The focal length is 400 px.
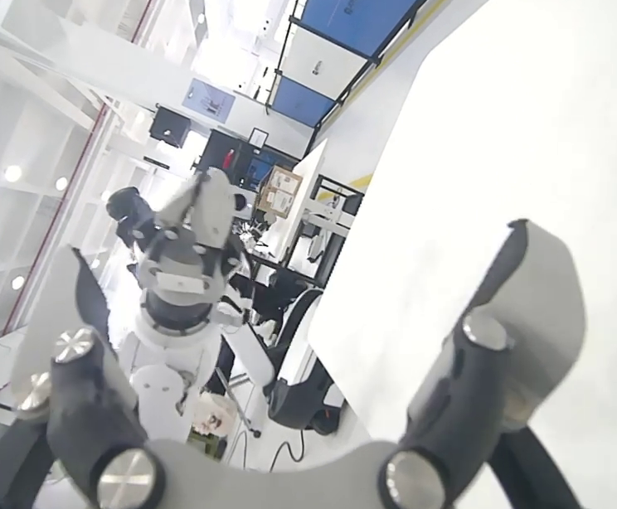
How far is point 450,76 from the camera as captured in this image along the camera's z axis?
0.541m

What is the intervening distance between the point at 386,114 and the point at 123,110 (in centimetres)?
527.1

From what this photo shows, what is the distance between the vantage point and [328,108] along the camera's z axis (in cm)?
530.4

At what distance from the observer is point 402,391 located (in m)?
0.377

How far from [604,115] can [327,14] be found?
3.842 meters

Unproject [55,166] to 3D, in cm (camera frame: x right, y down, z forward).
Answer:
(-424.7, -153.6, 591.8)

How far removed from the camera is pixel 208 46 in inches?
236.16

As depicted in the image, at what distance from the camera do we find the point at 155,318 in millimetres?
340

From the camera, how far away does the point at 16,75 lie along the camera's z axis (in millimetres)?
4643

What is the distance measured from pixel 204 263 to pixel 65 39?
5997 mm

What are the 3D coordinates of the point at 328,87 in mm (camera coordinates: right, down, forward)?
(294, -2234, 4769)

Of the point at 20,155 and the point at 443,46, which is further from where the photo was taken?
the point at 20,155

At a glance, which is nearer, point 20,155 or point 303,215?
point 303,215

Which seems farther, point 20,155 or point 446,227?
point 20,155

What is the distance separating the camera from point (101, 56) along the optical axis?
184.05 inches

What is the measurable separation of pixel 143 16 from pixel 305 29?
3.853 metres

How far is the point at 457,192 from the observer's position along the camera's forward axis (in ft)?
1.361

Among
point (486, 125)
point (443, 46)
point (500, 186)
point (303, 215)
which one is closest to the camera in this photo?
point (500, 186)

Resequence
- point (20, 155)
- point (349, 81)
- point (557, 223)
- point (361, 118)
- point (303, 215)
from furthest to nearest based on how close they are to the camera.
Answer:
point (20, 155)
point (349, 81)
point (361, 118)
point (303, 215)
point (557, 223)

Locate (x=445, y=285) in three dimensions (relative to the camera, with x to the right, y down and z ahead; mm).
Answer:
(135, 26, 376)

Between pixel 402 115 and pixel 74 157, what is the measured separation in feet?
24.003

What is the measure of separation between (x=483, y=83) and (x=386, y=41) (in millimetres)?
3712

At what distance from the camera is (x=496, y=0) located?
494mm
